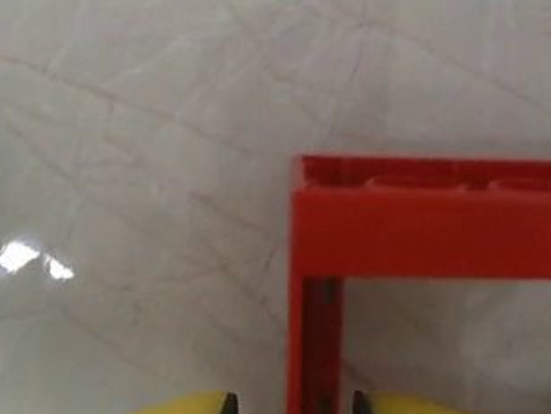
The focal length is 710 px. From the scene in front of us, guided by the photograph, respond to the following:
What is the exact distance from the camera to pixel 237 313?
111mm

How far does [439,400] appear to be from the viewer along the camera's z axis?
113 millimetres

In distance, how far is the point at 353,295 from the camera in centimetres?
11.0

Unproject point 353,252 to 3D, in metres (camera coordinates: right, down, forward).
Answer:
(0.008, 0.005, 0.073)

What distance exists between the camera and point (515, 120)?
0.104m

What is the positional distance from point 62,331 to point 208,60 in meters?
0.048

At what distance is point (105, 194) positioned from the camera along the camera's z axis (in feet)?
0.353

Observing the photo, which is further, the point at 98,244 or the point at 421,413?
the point at 98,244

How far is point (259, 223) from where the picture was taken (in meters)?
0.108

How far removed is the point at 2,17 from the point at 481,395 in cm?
9.3

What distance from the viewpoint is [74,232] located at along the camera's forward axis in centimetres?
10.9

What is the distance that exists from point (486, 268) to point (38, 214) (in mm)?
68

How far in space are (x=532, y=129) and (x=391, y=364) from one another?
0.042 meters

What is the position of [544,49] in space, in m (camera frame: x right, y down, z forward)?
(0.040, -0.023, 0.102)

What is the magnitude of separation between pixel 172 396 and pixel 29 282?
1.11 inches

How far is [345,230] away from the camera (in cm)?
7.2

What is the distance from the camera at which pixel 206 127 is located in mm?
105

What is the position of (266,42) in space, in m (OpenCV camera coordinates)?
(-0.001, -0.024, 0.103)

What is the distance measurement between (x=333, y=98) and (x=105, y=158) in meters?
0.035

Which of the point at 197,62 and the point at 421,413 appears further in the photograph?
the point at 197,62
